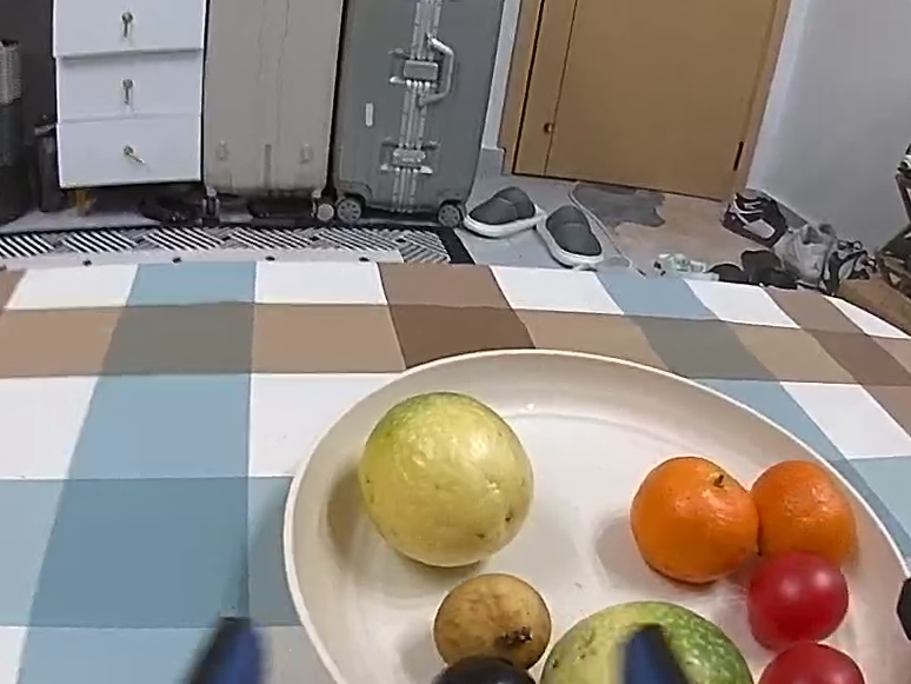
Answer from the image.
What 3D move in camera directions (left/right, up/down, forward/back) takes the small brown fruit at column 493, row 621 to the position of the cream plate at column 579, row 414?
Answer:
Right by 4.1 centimetres; up by 5.7 centimetres; forward by 10.0 centimetres.
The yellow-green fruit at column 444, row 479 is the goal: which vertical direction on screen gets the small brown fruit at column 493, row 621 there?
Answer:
Up.
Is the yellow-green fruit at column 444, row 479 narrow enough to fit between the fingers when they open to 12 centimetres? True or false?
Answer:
True.
